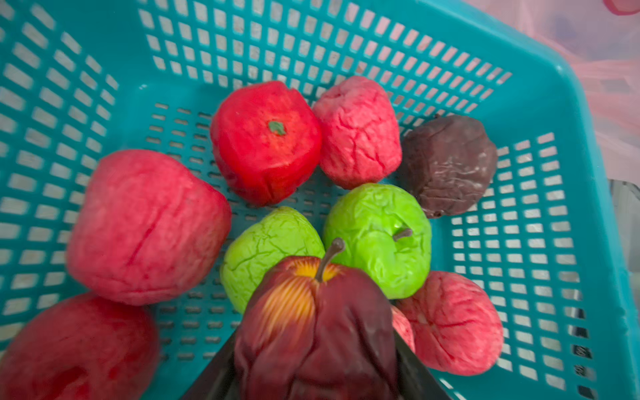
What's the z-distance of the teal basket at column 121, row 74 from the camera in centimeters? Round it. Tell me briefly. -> Looks like 15cm.
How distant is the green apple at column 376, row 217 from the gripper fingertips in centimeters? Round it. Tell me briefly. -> It measures 7cm.
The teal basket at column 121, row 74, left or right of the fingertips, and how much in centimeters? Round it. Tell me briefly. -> Roughly 13cm to the left for the teal basket at column 121, row 74.
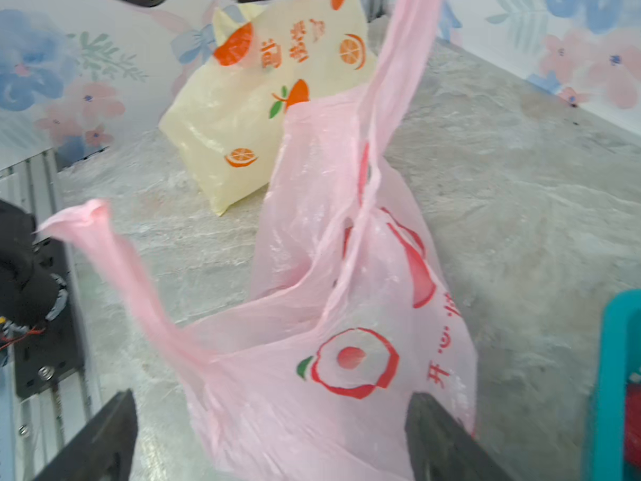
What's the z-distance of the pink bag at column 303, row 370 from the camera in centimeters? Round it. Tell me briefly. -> Looks like 23cm.
